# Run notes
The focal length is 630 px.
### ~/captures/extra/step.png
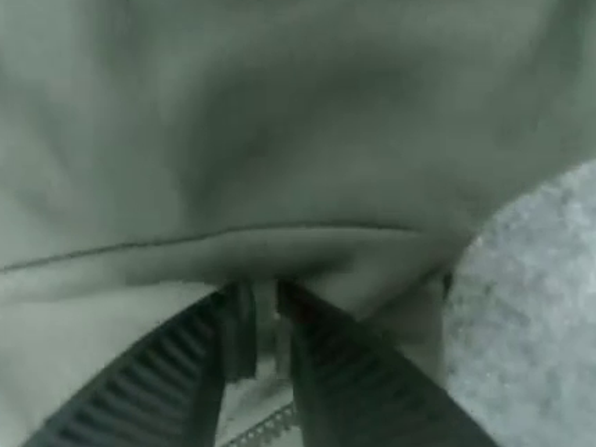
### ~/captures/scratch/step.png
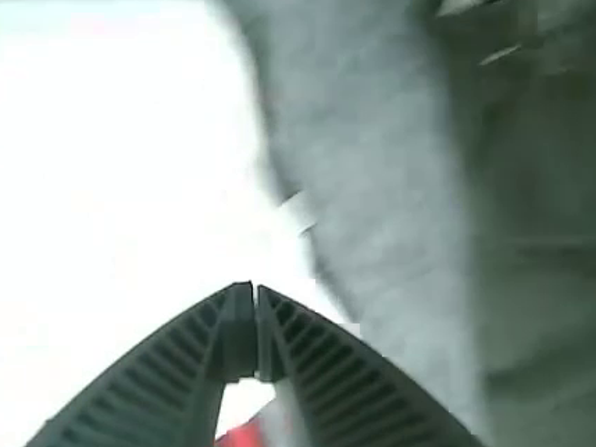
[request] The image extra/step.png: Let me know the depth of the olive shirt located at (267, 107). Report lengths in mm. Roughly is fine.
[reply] That's 127 millimetres.
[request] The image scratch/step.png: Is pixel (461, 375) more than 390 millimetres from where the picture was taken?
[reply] no
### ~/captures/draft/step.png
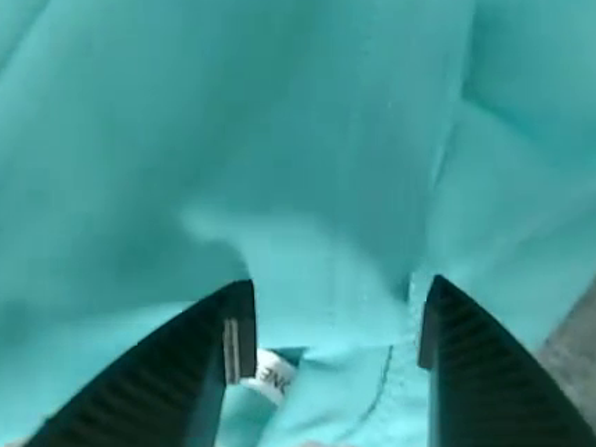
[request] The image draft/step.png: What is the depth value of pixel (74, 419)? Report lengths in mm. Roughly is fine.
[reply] The camera is 90 millimetres from pixel (74, 419).
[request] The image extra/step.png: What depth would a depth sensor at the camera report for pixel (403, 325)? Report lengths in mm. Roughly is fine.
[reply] Approximately 132 millimetres.
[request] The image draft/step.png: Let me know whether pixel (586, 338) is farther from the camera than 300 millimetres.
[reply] no
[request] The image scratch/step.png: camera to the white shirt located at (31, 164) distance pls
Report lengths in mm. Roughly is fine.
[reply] Roughly 185 millimetres from the viewpoint.
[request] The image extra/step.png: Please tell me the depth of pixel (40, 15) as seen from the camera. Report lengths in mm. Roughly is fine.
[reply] 125 millimetres.
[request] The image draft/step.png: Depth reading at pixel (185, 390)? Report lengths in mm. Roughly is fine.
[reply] That's 99 millimetres.
